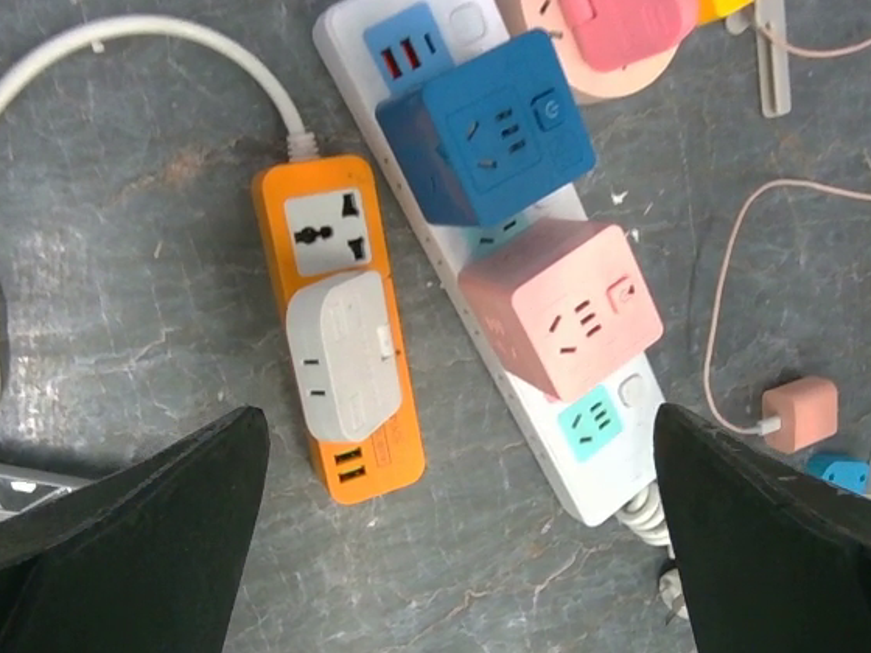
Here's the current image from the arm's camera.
Q: Is the pink adapter seen at (559, 297) narrow enough for a 5 cm grip?
A: no
Q: In the photo, is the pink round socket right or left of the white adapter seen at (338, 328)?
A: right
Q: Which direction, right or left, gets the pink adapter seen at (559, 297) over to the white adapter seen at (338, 328)?
A: left
Q: Relative to where the white adapter seen at (338, 328) is in the frame, is the pink round socket up or down?
A: up
Q: To get to the pink adapter seen at (559, 297), what vertical direction in the photo does the pink round socket need to move in?
A: down
